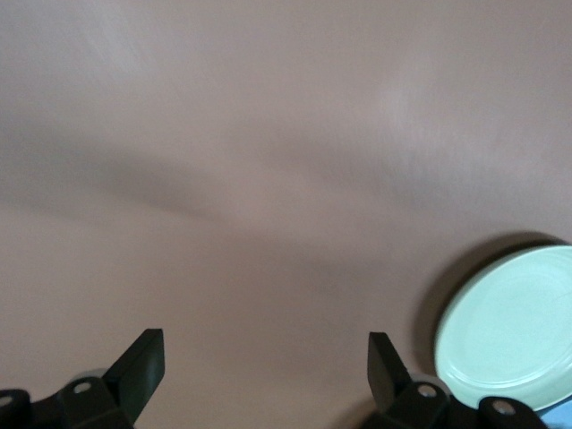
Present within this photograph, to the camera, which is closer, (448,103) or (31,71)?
(31,71)

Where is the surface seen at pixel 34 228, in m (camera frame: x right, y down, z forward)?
(-0.202, 0.012, 0.278)

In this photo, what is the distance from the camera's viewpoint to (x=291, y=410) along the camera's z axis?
36.6 cm

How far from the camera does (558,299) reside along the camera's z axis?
0.340m

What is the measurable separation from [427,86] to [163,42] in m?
0.202

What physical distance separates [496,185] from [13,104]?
1.282 feet

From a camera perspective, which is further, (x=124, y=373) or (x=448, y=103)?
(x=448, y=103)

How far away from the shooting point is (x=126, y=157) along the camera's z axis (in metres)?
0.268

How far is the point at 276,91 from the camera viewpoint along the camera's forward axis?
0.264m

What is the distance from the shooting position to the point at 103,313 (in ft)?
1.008

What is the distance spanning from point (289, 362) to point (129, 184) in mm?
225

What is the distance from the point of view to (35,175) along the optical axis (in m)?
0.265

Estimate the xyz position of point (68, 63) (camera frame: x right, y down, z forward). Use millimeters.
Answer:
(-153, -106, 244)

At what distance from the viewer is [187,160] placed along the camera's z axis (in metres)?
0.273

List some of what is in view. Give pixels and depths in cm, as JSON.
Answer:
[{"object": "mint-green plate", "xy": [509, 331], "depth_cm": 34.8}]

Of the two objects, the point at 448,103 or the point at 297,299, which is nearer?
the point at 448,103

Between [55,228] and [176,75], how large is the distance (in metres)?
0.158

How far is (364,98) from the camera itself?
27.2 cm
